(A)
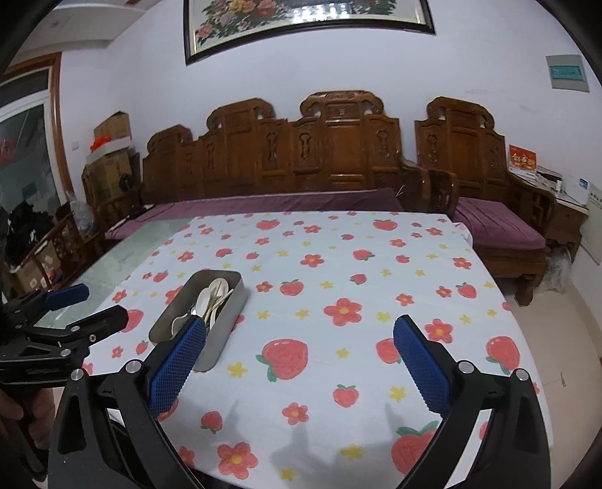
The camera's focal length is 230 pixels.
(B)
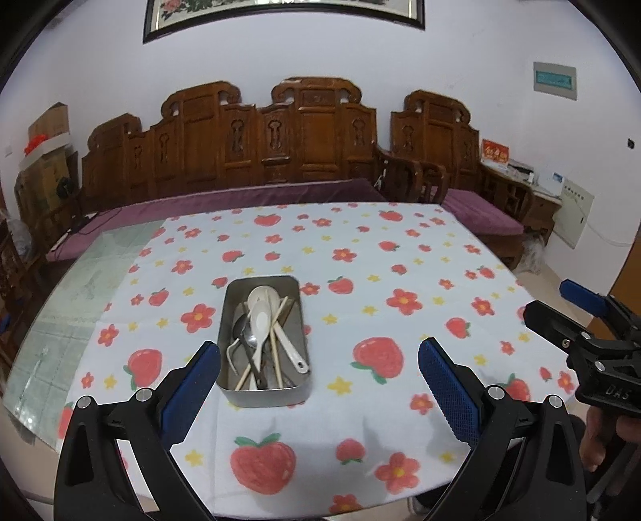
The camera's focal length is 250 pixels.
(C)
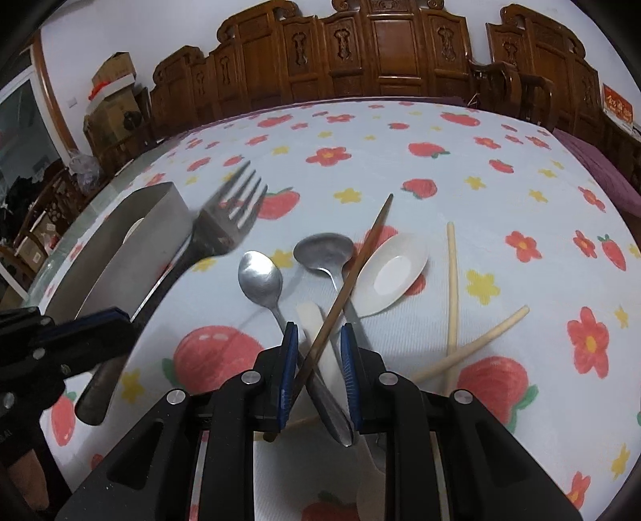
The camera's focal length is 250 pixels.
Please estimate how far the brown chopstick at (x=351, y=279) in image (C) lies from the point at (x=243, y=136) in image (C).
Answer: roughly 42.9 cm
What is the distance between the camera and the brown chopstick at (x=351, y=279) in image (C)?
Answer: roughly 15.2 cm
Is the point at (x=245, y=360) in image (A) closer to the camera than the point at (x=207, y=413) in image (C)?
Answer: no
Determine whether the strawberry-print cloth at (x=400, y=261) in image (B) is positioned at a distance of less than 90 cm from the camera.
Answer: yes
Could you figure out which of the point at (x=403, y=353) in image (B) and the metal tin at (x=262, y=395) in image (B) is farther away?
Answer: the point at (x=403, y=353) in image (B)
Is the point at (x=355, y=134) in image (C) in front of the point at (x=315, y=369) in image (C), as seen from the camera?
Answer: no
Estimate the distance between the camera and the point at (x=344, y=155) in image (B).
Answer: roughly 131.5 cm
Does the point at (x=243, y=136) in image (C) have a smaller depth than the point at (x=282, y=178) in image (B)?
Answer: yes
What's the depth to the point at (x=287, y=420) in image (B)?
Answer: roughly 27.1 cm
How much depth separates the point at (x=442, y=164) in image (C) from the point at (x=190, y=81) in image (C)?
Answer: roughly 86.0 cm
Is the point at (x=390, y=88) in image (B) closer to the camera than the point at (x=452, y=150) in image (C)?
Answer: no
